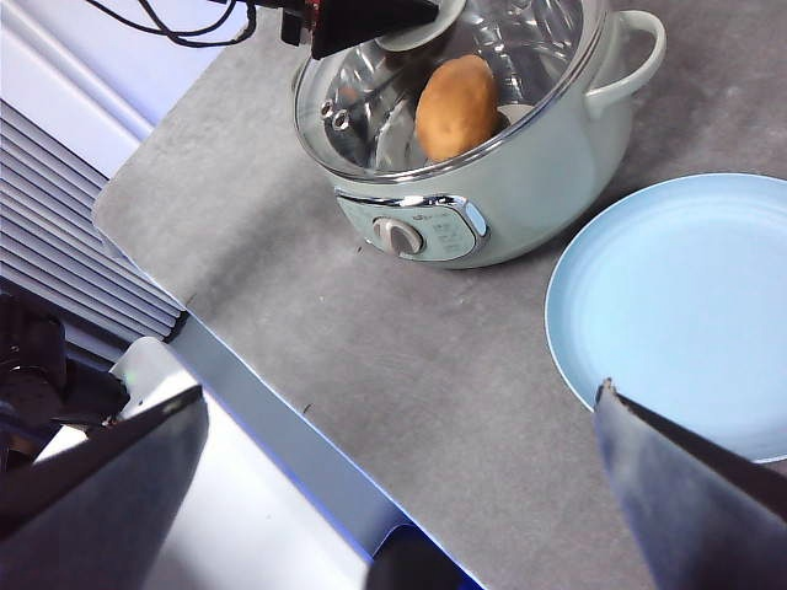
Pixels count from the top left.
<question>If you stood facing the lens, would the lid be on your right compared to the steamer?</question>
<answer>Yes</answer>
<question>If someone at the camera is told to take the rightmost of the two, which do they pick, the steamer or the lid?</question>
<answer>The steamer</answer>
